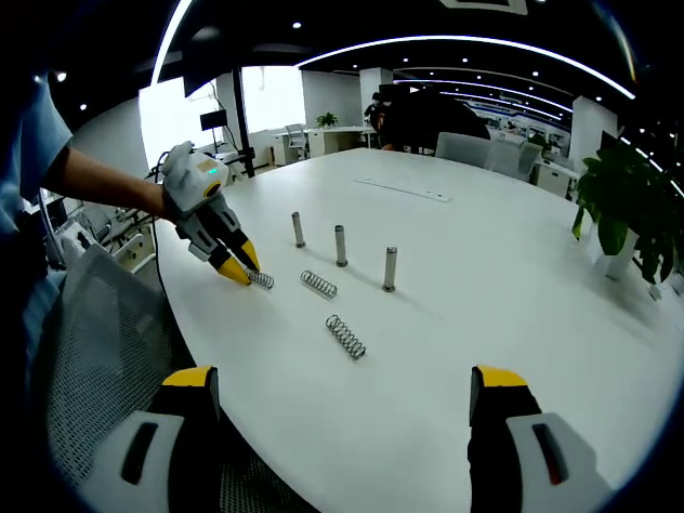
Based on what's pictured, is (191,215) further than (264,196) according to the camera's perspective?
No

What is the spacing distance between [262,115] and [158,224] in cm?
465.3

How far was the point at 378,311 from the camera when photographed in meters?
0.246

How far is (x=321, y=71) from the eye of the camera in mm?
4317

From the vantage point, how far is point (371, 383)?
6.86 inches

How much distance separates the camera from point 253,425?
141 millimetres

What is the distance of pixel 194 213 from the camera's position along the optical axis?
246 millimetres

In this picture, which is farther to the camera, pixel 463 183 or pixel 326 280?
pixel 463 183

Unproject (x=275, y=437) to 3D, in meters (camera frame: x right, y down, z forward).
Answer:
(-0.054, 0.143, 0.134)

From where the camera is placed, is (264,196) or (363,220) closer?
(363,220)

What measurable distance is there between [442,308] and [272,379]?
19.5 cm

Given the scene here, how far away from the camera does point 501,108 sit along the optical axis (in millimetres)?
4152

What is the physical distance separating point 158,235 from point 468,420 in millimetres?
745

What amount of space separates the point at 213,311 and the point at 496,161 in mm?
1174

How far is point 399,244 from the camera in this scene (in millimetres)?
356

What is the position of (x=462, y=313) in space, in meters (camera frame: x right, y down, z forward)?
(0.138, 0.064, 0.229)

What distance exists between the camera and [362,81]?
4.684 metres

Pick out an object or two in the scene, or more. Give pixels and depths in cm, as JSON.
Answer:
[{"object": "springs", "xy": [344, 337], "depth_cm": 21.0}]
